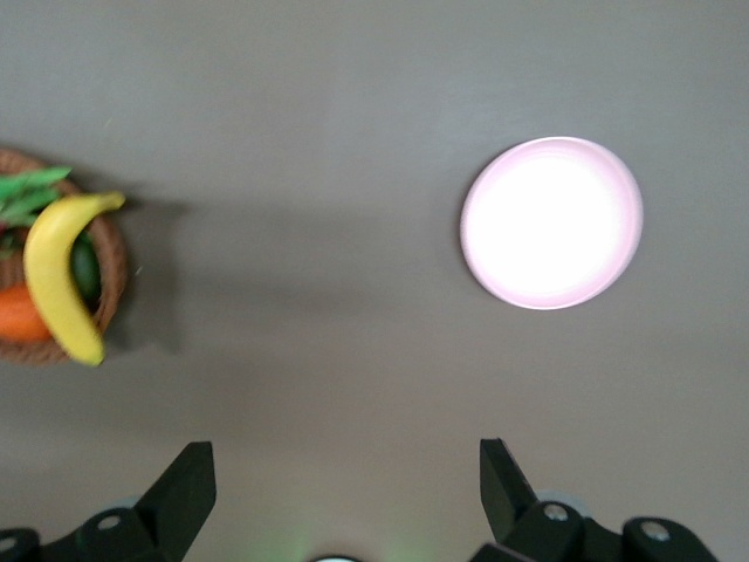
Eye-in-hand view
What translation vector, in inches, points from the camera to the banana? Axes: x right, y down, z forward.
(-13.0, -1.9, 18.0)
